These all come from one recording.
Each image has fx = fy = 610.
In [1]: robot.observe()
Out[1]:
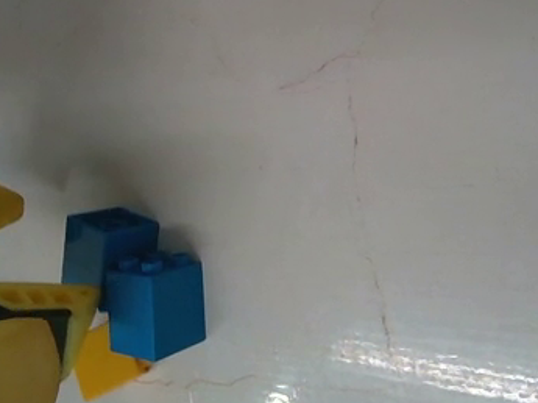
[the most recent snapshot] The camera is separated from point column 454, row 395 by 23.2 centimeters.
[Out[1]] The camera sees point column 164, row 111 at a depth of 31.3 centimeters.
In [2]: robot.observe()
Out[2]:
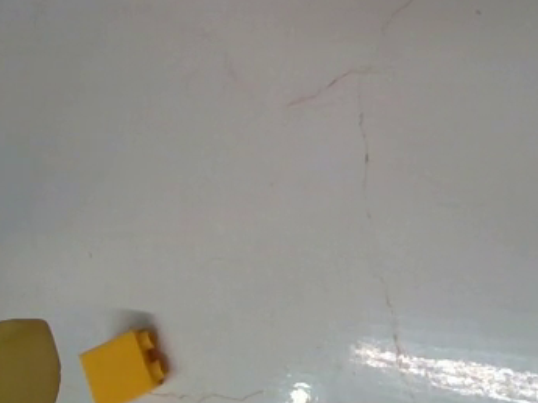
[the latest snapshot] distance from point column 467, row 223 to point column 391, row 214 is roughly 3.1 centimeters
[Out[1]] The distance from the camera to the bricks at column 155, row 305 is 28.9 centimeters.
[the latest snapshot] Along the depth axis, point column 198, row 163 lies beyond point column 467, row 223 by 8.9 centimeters.
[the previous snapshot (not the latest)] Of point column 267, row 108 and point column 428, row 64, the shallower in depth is point column 428, row 64.
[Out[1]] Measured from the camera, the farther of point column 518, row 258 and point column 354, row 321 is point column 354, row 321.
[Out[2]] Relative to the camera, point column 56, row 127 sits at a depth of 38.3 centimeters.
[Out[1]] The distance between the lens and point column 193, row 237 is 31.0 centimeters.
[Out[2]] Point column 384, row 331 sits 24.7 centimeters from the camera.
